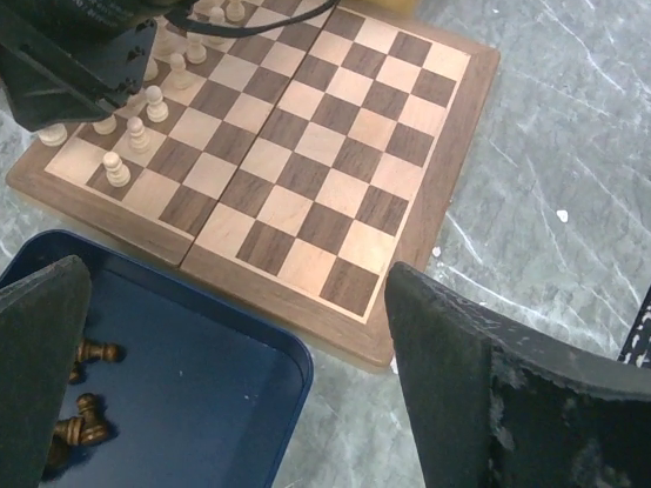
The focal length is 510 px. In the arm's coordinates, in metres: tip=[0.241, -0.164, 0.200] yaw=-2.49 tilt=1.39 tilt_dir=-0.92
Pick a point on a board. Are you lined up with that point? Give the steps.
Board: pixel (328, 188)
Spot straight below the gripper: (239, 383)
Gap right in the picture: about 0.059 m
Gap up in the picture: about 0.129 m
Picture right, in the arm's axes = (cos(yaw), sin(yaw)) = (cos(-2.49), sin(-2.49)) = (-0.795, -0.606)
Picture up, in the arm's axes = (-sin(yaw), cos(yaw)) = (0.606, -0.795)
Move = gap right * picture right + gap up * picture up = 0.059 * (-0.795, -0.606) + 0.129 * (0.606, -0.795) = (0.031, -0.138) m
Goal = tip + move = (0.241, -0.164) + (0.031, -0.138) = (0.272, -0.302) m
Distance to move = sqrt(0.031^2 + (-0.138)^2) = 0.141 m
Lined up (within 0.02 m)? 0.141 >= 0.02, so no
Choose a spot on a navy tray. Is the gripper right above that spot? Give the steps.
Navy tray: pixel (203, 393)
Spot straight below the gripper: (239, 383)
Gap right in the picture: about -0.023 m
Gap up in the picture: about -0.007 m
Picture right, in the arm's axes = (cos(yaw), sin(yaw)) = (cos(-2.49), sin(-2.49)) = (-0.795, -0.606)
Picture up, in the arm's axes = (-sin(yaw), cos(yaw)) = (0.606, -0.795)
Move = gap right * picture right + gap up * picture up = -0.023 * (-0.795, -0.606) + (-0.007) * (0.606, -0.795) = (0.014, 0.020) m
Goal = tip + move = (0.241, -0.164) + (0.014, 0.020) = (0.255, -0.144) m
Distance to move = sqrt(0.014^2 + 0.020^2) = 0.024 m
Lined up (within 0.02 m)? 0.024 >= 0.02, so no
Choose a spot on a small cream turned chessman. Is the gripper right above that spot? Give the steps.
Small cream turned chessman: pixel (116, 171)
Spot straight below the gripper: (239, 383)
Gap right in the picture: about -0.086 m
Gap up in the picture: about 0.128 m
Picture right, in the arm's axes = (cos(yaw), sin(yaw)) = (cos(-2.49), sin(-2.49)) = (-0.795, -0.606)
Picture up, in the arm's axes = (-sin(yaw), cos(yaw)) = (0.606, -0.795)
Move = gap right * picture right + gap up * picture up = -0.086 * (-0.795, -0.606) + 0.128 * (0.606, -0.795) = (0.146, -0.050) m
Goal = tip + move = (0.241, -0.164) + (0.146, -0.050) = (0.387, -0.214) m
Distance to move = sqrt(0.146^2 + (-0.050)^2) = 0.154 m
Lined up (within 0.02 m)? 0.154 >= 0.02, so no
